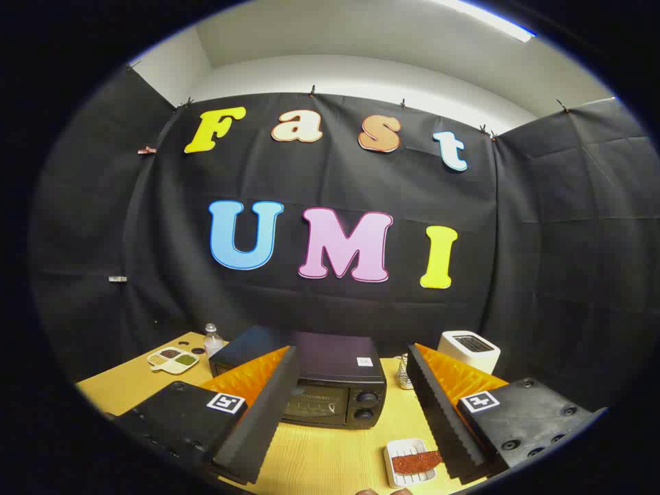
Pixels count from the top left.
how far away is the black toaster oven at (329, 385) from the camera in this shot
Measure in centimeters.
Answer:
31 cm
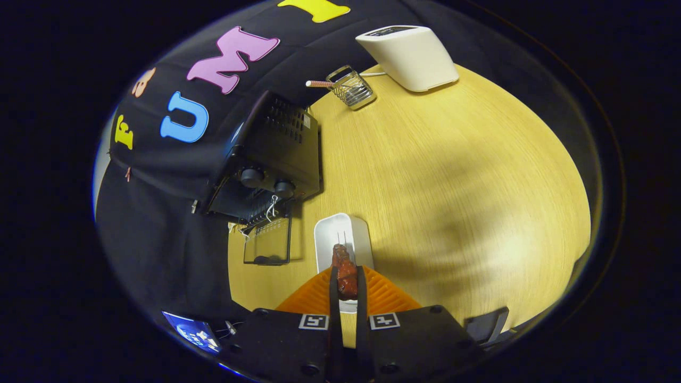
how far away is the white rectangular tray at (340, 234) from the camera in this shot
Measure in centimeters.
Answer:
25 cm
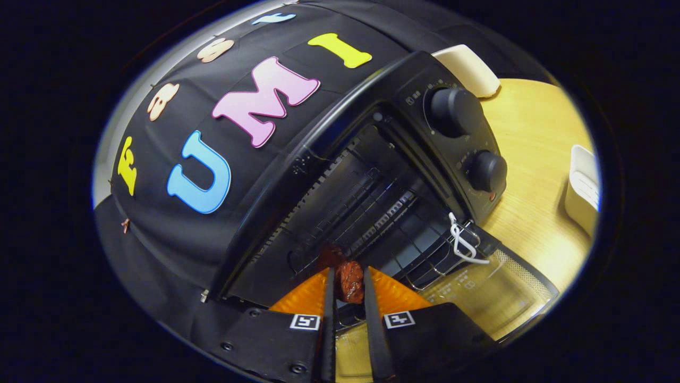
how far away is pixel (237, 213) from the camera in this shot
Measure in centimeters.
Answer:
58 cm
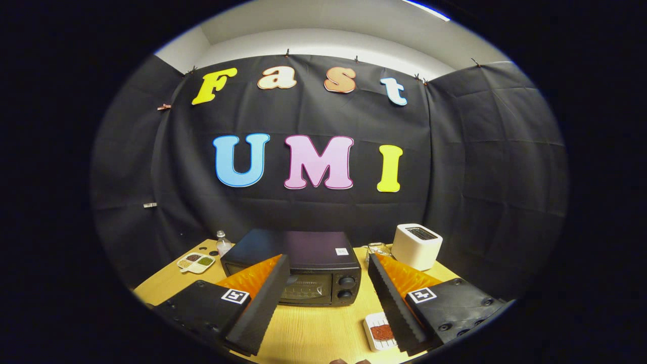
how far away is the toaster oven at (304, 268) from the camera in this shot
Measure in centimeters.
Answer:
31 cm
